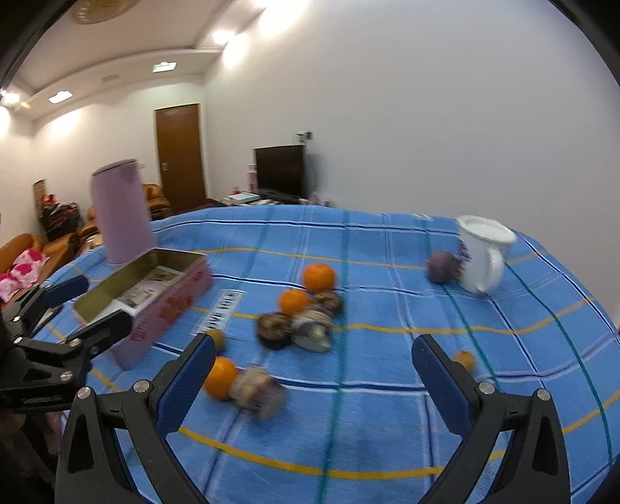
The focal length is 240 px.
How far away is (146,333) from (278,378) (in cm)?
16.1

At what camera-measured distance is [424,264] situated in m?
0.371

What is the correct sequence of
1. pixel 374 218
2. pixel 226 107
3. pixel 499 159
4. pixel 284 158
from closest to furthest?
pixel 374 218 < pixel 499 159 < pixel 284 158 < pixel 226 107

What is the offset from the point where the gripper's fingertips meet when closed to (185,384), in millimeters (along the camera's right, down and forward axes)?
(-50, 8, -56)

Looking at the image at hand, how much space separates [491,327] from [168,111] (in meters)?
4.813

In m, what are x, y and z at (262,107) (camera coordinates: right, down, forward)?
(-0.526, -1.667, 2.055)

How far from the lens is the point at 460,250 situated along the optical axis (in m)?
0.304

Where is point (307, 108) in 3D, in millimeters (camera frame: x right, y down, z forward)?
(-46, -1283, 1624)

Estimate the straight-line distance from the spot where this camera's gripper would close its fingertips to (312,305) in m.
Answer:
0.112

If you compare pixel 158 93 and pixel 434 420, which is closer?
pixel 434 420

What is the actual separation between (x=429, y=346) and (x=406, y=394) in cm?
11.5

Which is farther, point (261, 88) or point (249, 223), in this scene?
point (261, 88)

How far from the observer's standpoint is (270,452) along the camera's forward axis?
0.433 feet

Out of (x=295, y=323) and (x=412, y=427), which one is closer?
(x=412, y=427)

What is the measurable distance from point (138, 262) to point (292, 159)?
1.697 meters

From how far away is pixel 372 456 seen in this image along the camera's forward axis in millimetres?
128

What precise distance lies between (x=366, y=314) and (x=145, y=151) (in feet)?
14.815

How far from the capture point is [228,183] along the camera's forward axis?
10.660 feet

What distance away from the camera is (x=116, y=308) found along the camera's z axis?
0.274 meters

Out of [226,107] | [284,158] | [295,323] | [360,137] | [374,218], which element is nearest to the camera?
[295,323]

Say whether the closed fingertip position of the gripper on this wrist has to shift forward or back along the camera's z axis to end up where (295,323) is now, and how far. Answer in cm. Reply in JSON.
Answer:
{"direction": "forward", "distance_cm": 9.6}

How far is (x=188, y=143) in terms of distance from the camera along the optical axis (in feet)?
11.417

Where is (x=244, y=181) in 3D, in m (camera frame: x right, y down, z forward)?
(-0.874, -1.099, 2.841)

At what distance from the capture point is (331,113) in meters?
1.473

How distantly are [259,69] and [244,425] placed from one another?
2.884 meters

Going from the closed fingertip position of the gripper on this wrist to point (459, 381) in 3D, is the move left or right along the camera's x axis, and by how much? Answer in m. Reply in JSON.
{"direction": "right", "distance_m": 0.051}

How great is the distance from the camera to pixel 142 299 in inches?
11.87
